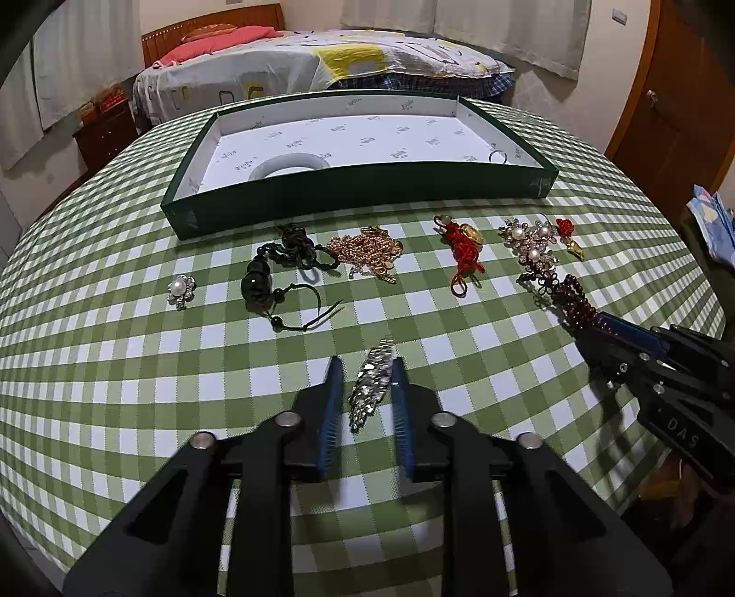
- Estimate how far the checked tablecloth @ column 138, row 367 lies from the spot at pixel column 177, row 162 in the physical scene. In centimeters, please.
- 25.5 centimetres
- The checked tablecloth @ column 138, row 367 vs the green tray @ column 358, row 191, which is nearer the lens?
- the checked tablecloth
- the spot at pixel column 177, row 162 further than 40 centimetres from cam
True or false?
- false
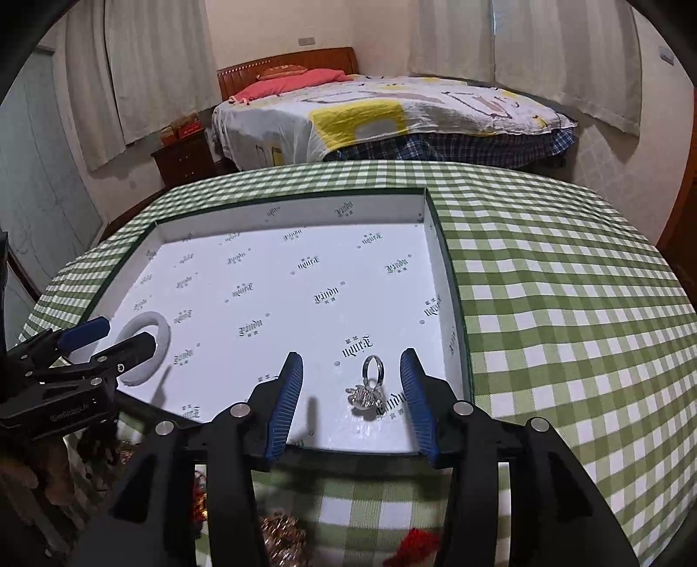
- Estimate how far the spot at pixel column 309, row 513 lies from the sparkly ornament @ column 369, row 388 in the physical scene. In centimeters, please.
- 7.5 centimetres
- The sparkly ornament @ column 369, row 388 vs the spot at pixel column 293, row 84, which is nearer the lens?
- the sparkly ornament @ column 369, row 388
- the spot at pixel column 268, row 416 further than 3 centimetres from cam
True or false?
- true
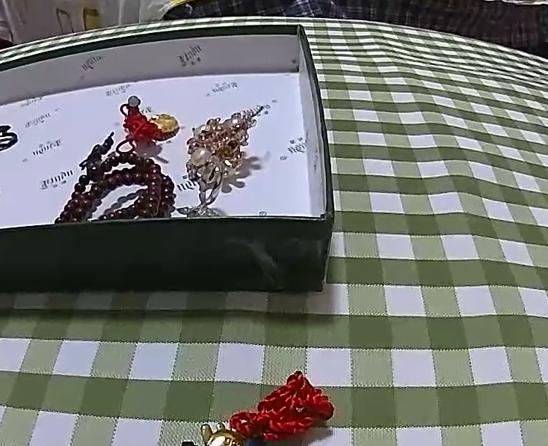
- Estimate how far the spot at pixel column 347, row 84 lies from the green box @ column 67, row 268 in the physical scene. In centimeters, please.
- 22.5 centimetres
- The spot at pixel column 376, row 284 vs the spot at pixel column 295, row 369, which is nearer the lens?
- the spot at pixel column 295, row 369
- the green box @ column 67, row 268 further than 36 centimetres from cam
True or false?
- false
